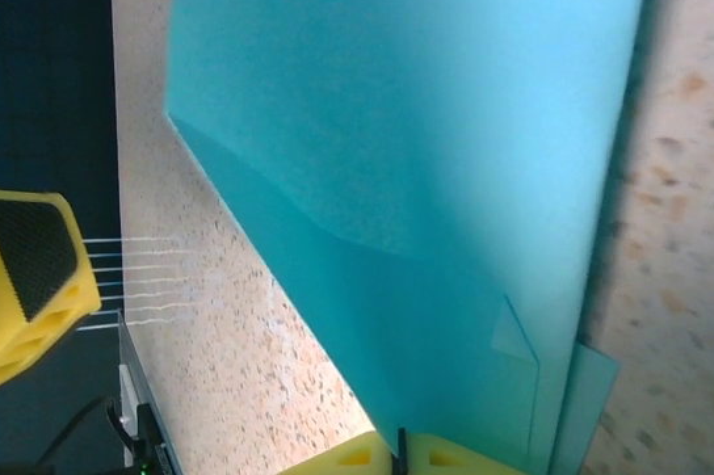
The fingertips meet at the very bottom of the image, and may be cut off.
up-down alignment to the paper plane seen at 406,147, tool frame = Up by 5.1 centimetres
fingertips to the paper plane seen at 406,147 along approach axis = 2.4 centimetres
